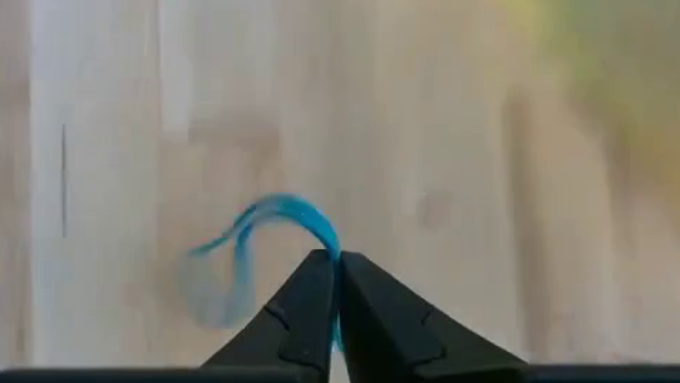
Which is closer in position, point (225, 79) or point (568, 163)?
point (225, 79)

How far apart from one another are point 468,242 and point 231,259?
8.7 cm

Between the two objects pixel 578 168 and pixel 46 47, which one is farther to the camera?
pixel 578 168

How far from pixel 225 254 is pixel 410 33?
0.107 metres

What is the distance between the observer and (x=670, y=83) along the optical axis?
19.0 cm

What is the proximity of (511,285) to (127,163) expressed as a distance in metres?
0.146

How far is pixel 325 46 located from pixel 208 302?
101 millimetres

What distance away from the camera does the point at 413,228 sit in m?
0.173

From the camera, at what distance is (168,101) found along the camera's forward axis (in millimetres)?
160

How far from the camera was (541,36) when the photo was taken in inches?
7.39

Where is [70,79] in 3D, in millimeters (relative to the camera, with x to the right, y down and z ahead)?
(-94, -39, 154)

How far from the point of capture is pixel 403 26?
0.178 m

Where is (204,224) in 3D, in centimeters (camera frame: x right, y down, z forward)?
(-4.8, 1.1, 15.9)

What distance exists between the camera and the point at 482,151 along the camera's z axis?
0.590 feet

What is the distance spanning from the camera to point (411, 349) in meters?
0.064

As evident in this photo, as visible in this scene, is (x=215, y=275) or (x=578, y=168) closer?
(x=215, y=275)

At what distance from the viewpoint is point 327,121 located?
170 mm

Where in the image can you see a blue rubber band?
(306,212)
